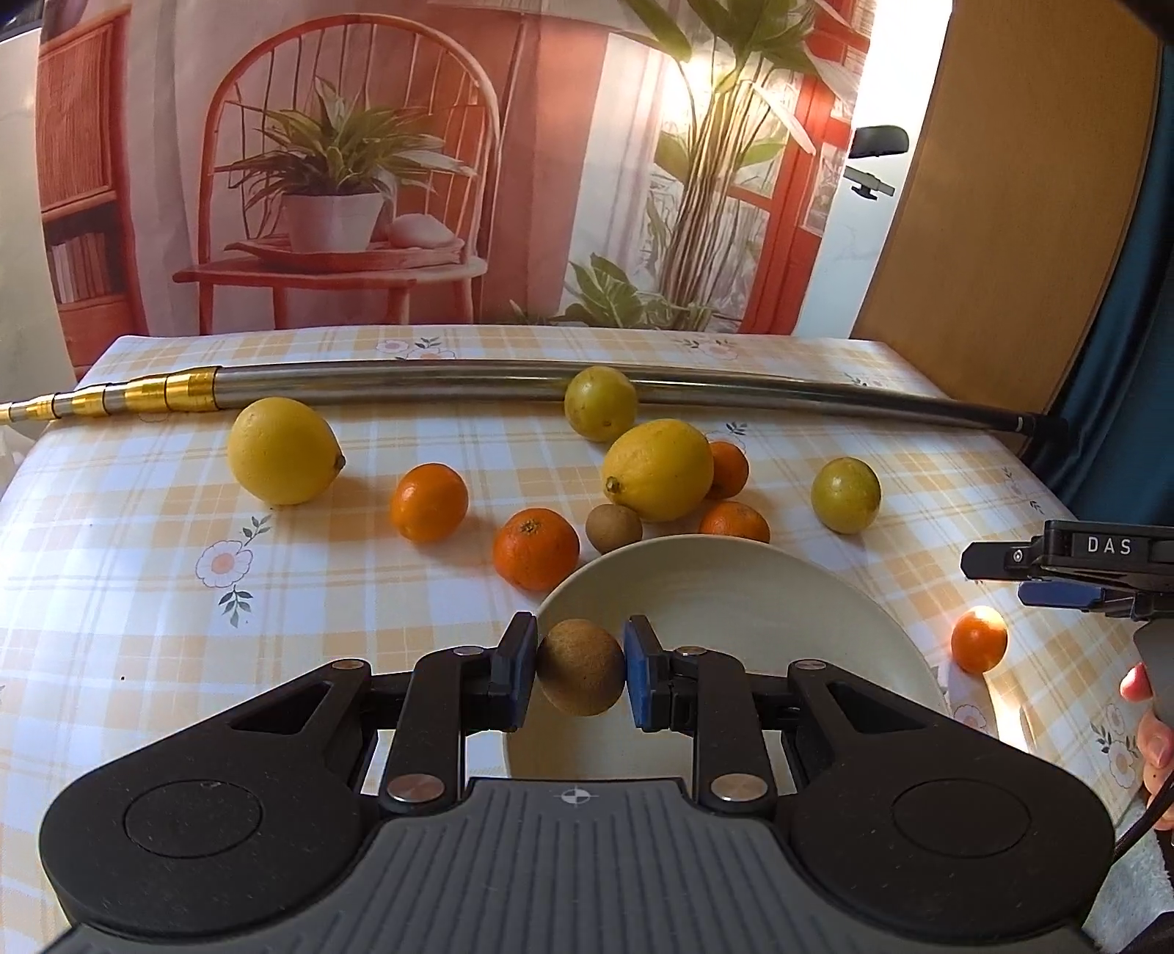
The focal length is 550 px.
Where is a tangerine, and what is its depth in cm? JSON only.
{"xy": [536, 544], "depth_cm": 24.0}
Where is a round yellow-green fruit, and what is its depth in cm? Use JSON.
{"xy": [283, 448], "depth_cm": 24.0}
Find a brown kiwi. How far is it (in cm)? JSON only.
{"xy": [580, 660], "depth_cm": 13.0}
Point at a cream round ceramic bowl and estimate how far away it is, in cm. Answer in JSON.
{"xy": [748, 601], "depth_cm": 25.8}
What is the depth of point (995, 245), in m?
0.50
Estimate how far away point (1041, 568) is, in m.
0.18
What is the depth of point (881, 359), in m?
0.59
